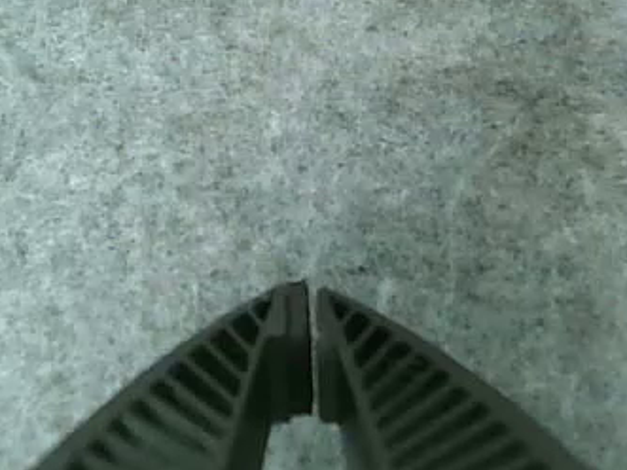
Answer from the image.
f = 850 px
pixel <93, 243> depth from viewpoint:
16.1 centimetres
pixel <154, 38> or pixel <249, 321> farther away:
pixel <154, 38>
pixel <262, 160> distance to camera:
16.3 centimetres
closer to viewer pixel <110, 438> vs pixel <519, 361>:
pixel <110, 438>
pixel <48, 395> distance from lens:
15.5 centimetres
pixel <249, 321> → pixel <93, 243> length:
4.8 centimetres
